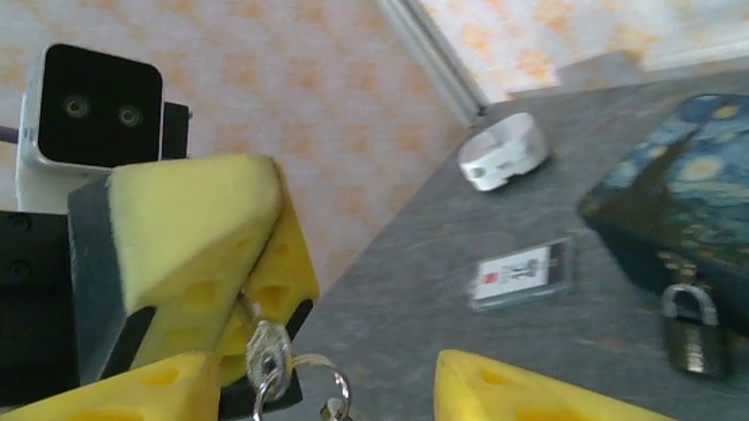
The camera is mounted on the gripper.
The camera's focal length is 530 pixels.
- the white card seen at 524,273 left or right of hand: Right
- lateral correction for the blue starry tin seen at 686,197: Right
- approach-axis distance from the gripper tips to the padlock seen at 695,325: 0.16 m
- L/R of the padlock seen at 695,325 w.r.t. gripper: Right
